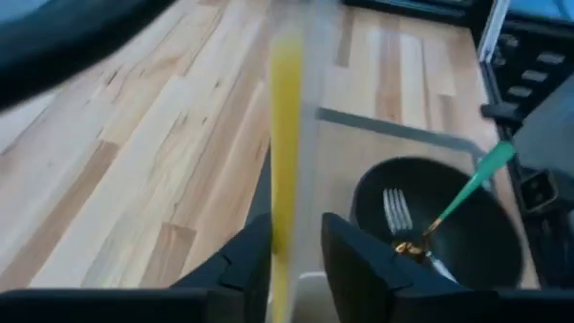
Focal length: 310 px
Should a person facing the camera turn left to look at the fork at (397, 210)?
yes
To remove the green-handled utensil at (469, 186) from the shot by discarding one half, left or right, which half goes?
right
